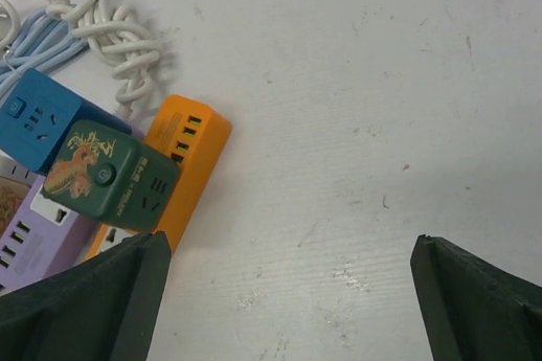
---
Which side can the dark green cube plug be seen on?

left

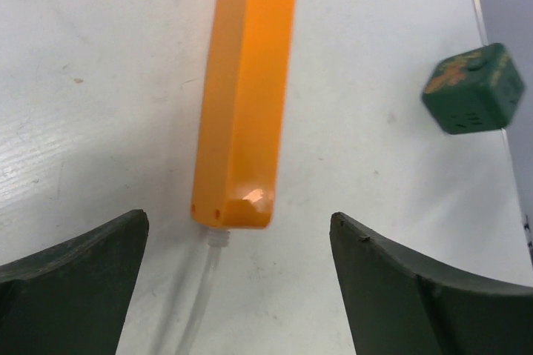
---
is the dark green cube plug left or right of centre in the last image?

right

